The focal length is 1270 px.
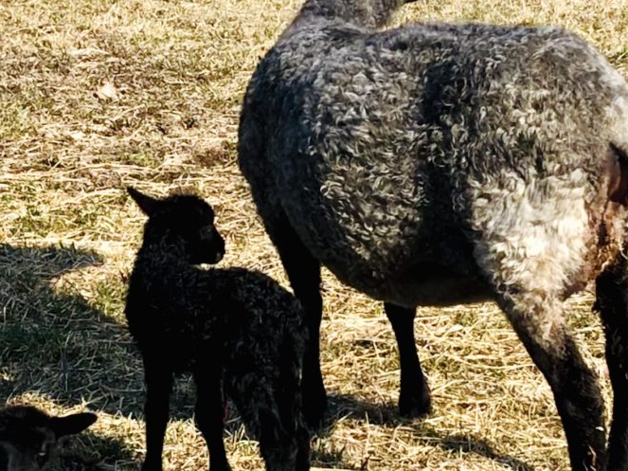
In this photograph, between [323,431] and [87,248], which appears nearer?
[323,431]

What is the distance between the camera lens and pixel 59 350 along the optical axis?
658cm

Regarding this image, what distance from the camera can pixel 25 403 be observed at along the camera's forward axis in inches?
239

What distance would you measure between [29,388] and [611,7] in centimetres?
826

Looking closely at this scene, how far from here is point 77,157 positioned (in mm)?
9064

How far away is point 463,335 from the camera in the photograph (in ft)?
22.6

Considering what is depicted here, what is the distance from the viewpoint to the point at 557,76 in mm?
4727

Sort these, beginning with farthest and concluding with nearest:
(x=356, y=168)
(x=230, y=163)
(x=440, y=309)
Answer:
(x=230, y=163), (x=440, y=309), (x=356, y=168)

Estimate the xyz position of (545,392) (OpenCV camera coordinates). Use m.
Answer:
(1.15, 0.78, 6.32)

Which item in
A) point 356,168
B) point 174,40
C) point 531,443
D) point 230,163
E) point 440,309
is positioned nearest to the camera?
point 356,168

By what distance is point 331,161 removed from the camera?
5.07 meters

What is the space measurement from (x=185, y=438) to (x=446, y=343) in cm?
167

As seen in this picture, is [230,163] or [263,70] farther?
[230,163]

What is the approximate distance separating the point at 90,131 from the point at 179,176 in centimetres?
109

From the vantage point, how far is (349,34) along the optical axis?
19.0 feet

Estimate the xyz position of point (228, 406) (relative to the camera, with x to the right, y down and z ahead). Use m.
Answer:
(-0.43, 0.85, 6.29)

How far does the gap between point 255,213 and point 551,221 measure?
3800 mm

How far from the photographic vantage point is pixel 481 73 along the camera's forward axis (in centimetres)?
479

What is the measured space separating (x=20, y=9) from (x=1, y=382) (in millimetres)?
6661

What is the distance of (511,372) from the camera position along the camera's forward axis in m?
6.51

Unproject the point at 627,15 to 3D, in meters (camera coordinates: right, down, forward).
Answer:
(3.00, -2.11, 12.34)

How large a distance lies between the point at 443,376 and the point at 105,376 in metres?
1.73
